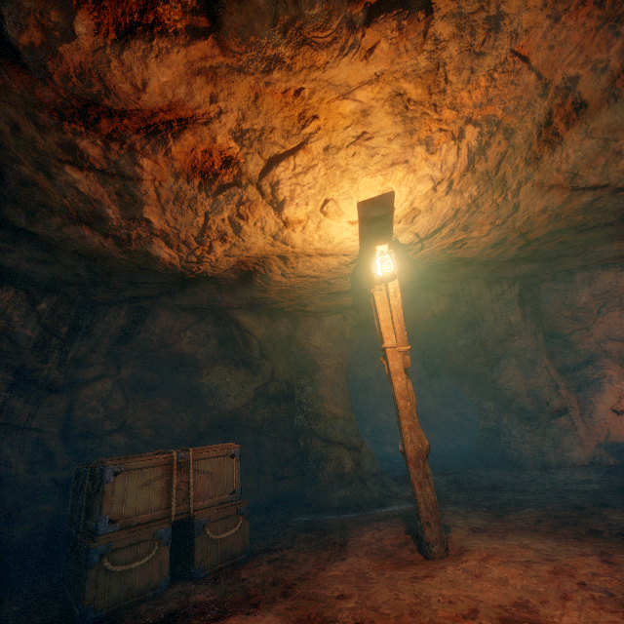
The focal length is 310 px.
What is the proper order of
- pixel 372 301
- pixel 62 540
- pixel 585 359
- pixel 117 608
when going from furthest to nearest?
pixel 585 359 → pixel 62 540 → pixel 372 301 → pixel 117 608

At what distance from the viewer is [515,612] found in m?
2.79

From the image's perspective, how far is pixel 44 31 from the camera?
223cm

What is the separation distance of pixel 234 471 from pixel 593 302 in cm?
1099

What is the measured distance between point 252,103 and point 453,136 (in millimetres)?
2646

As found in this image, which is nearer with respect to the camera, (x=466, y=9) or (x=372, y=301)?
(x=466, y=9)

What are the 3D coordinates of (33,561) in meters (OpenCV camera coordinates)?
(-4.92, 4.41, 5.52)

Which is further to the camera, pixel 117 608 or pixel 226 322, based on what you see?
pixel 226 322

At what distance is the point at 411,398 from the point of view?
4.97 meters

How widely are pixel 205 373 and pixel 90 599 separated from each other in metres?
5.71

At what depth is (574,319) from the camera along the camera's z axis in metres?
9.78

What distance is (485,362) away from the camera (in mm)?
10172

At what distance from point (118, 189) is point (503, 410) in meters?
12.2

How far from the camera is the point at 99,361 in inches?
304

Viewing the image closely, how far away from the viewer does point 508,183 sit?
496 centimetres

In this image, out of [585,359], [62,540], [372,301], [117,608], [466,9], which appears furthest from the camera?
[585,359]

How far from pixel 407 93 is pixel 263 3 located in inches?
72.4

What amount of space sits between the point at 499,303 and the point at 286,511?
8122 millimetres

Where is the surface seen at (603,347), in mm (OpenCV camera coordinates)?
(9219, 1127, 9883)

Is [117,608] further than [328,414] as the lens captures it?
No

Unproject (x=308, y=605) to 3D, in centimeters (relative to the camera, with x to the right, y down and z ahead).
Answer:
(-4, 319, 338)

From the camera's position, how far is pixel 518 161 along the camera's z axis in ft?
15.4

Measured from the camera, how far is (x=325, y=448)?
8.33m
